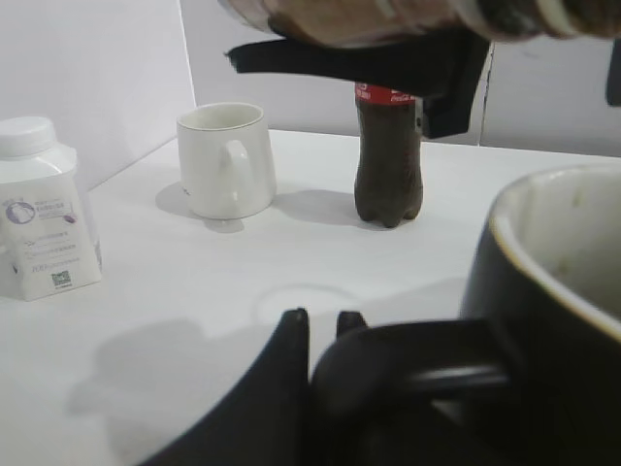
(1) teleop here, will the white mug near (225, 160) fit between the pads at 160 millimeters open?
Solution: Yes
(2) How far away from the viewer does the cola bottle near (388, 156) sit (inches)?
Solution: 15.5 inches
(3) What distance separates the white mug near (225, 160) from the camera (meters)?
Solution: 0.412 meters
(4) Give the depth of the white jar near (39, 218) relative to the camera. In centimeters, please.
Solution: 32.7 centimeters
